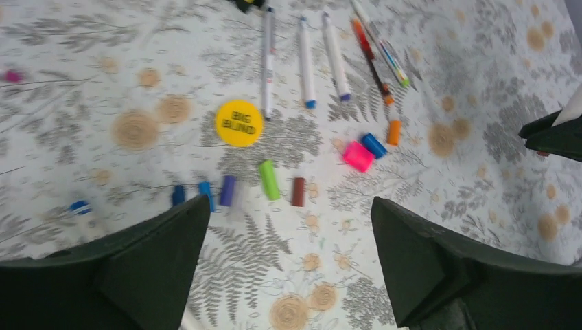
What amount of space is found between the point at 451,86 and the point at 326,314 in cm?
34.3

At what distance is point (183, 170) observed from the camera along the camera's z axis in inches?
11.38

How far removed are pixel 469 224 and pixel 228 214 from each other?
313 millimetres

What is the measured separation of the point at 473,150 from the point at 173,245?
425 mm

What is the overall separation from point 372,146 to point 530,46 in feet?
1.20

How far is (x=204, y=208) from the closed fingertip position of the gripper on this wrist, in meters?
0.04

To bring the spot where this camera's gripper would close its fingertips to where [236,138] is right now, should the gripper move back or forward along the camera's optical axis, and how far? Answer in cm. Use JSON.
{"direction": "forward", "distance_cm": 15.4}

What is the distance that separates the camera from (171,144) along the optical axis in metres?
0.29

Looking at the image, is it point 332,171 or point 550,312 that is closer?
point 550,312

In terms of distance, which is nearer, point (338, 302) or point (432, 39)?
point (338, 302)

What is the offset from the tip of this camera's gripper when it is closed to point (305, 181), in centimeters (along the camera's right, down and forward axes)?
(1.7, -0.4, 17.7)

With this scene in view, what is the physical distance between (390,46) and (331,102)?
0.403 ft

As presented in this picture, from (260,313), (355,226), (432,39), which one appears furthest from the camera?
(432,39)

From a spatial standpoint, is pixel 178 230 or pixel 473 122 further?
pixel 473 122

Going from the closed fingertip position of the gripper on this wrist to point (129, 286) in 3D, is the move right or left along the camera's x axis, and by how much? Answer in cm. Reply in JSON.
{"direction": "left", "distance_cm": 4.3}

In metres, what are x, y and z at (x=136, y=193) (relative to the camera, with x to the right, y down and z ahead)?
(-0.146, 0.024, 0.273)

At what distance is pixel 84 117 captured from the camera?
0.27 metres

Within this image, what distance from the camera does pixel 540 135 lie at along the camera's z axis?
0.889ft

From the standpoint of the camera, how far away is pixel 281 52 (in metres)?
0.34

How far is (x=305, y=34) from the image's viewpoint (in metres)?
0.34

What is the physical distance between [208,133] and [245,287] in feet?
0.52

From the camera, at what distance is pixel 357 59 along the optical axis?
0.37 meters

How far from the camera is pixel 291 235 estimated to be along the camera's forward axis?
313 millimetres

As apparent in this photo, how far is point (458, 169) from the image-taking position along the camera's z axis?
15.56 inches

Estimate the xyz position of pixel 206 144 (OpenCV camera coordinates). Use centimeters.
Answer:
(-8.7, -2.4, 29.9)

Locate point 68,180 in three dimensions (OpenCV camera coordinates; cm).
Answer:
(-19.8, 1.1, 25.9)

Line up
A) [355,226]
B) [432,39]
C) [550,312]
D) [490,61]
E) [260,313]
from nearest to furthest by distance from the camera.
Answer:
1. [550,312]
2. [260,313]
3. [355,226]
4. [432,39]
5. [490,61]
